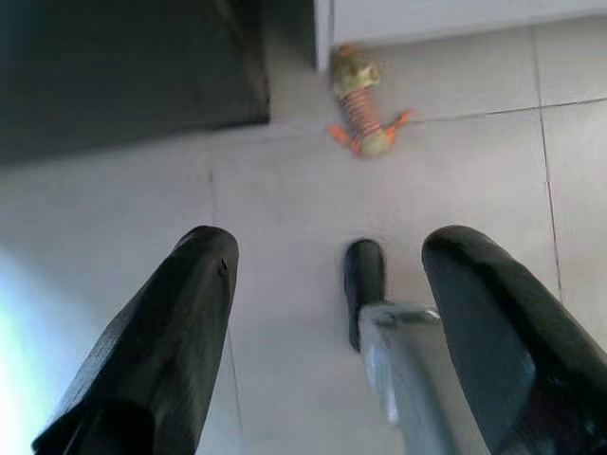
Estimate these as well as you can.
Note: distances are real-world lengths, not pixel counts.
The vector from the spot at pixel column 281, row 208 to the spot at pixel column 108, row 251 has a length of 307 mm.
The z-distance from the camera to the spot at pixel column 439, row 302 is 98 mm.
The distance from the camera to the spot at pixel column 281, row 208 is 644 mm.
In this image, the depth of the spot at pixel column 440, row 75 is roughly 638 mm.
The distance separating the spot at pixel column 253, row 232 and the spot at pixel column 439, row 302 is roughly 560 mm.
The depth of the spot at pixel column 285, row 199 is 644 mm.
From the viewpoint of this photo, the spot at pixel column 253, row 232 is 645 mm away.
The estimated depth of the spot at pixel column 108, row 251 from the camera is 657 mm.
